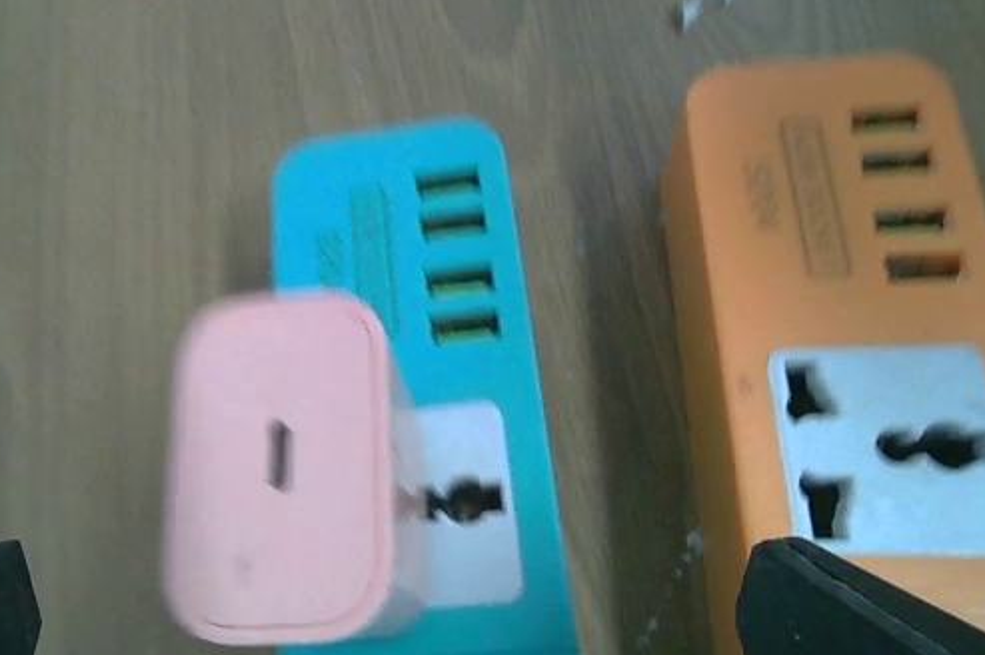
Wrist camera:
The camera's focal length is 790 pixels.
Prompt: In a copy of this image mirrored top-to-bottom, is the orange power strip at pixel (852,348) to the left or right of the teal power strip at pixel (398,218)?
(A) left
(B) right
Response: (B)

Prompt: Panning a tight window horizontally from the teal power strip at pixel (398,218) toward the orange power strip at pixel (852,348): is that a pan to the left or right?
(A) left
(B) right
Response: (B)

